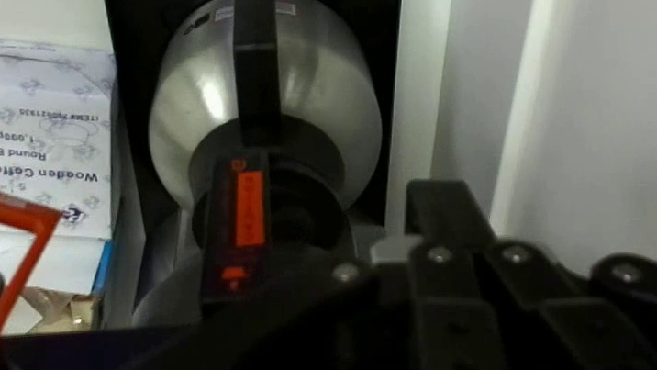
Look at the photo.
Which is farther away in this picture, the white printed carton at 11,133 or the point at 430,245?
The white printed carton at 11,133
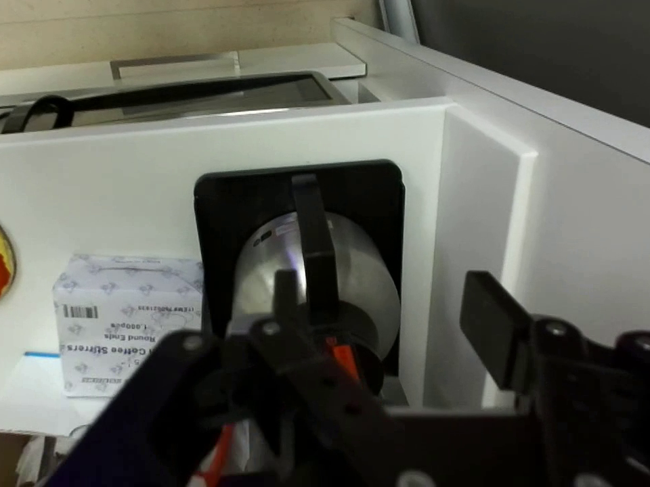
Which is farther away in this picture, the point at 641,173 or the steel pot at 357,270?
The steel pot at 357,270
